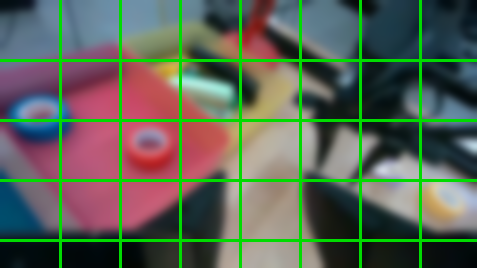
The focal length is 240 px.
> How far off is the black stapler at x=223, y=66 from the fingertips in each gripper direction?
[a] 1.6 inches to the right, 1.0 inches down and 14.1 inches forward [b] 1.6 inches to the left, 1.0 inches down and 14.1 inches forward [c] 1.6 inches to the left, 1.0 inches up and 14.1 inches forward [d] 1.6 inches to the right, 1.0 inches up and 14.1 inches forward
[c] 1.6 inches to the left, 1.0 inches up and 14.1 inches forward
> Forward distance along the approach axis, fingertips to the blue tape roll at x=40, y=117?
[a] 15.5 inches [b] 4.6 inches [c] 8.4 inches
[c] 8.4 inches
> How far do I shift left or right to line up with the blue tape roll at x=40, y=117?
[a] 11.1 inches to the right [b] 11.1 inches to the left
[b] 11.1 inches to the left
